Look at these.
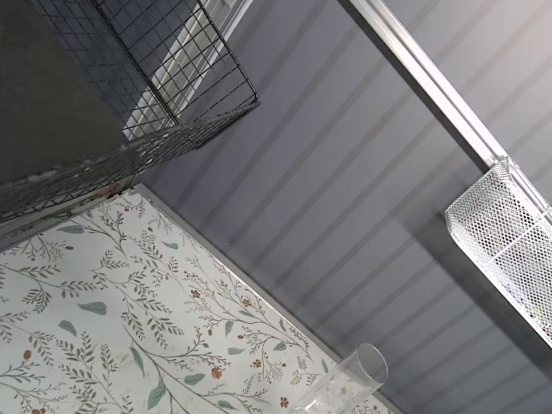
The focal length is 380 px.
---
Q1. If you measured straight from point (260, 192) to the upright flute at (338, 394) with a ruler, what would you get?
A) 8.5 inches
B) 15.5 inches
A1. B) 15.5 inches

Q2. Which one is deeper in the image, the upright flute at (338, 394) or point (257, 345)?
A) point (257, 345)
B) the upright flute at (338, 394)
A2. A) point (257, 345)

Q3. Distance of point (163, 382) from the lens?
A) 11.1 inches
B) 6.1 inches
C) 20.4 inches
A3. C) 20.4 inches

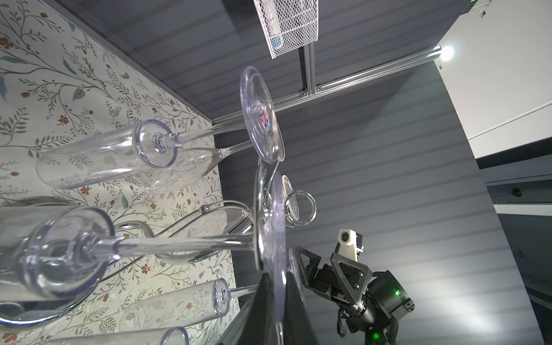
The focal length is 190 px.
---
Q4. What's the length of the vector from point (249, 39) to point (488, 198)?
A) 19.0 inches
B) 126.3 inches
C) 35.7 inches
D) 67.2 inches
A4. C) 35.7 inches

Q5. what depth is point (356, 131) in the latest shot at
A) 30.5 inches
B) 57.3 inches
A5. A) 30.5 inches

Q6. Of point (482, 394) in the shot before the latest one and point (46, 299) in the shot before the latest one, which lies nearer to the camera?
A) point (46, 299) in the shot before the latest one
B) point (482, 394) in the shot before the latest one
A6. A) point (46, 299) in the shot before the latest one

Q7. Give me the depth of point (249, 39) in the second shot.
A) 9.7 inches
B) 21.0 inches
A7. B) 21.0 inches

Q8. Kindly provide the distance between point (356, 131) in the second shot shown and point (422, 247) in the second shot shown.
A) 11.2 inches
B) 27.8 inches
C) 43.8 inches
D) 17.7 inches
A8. D) 17.7 inches

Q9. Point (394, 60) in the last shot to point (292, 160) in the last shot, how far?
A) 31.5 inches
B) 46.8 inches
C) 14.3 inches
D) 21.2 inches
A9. D) 21.2 inches

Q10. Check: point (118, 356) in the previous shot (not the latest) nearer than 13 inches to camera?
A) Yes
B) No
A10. B) No

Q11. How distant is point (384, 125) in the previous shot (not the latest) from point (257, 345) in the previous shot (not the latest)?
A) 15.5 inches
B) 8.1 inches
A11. A) 15.5 inches

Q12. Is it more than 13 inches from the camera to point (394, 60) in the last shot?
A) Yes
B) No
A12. A) Yes

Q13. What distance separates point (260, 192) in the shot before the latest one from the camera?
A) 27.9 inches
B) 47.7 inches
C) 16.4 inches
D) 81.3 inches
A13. A) 27.9 inches

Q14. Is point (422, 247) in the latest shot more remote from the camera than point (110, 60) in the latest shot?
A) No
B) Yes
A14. B) Yes

